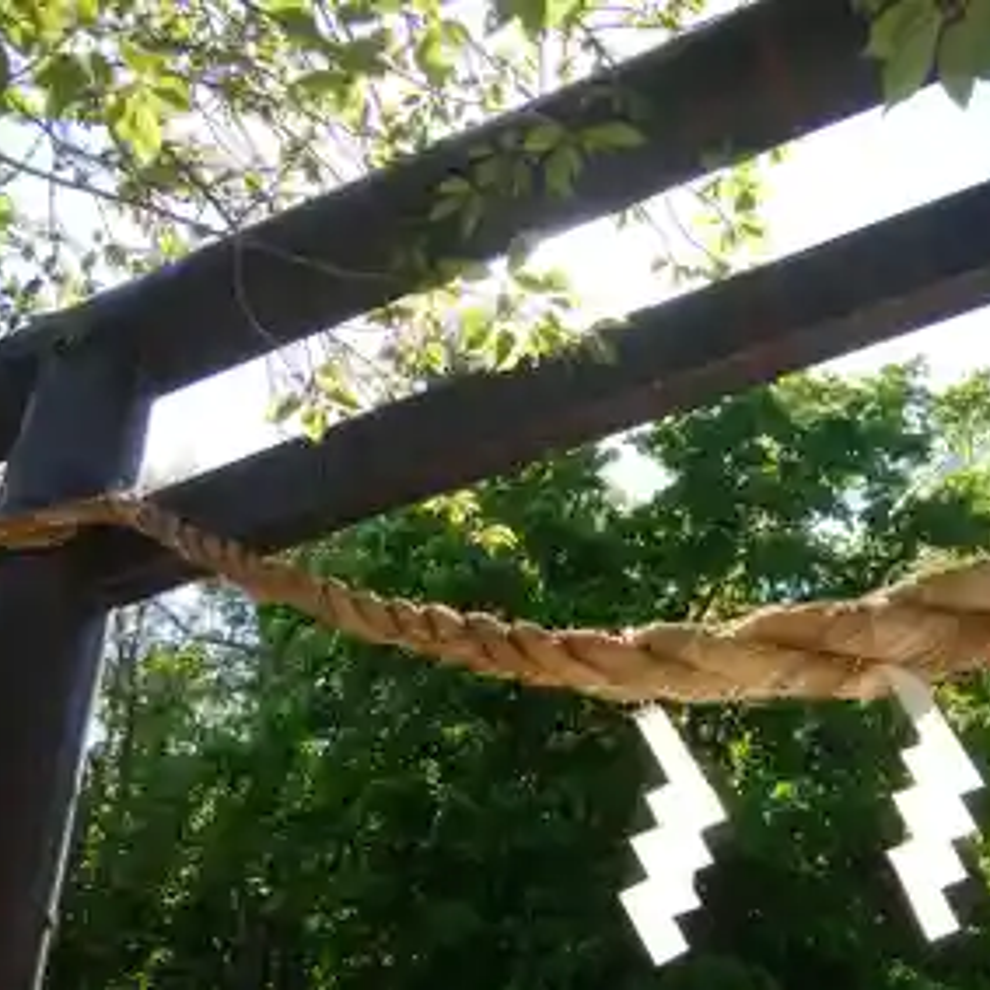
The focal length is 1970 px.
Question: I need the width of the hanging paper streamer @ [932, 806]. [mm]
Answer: 97

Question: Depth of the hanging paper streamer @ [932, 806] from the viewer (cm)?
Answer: 273.7

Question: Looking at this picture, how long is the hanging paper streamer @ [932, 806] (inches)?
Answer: 14.2

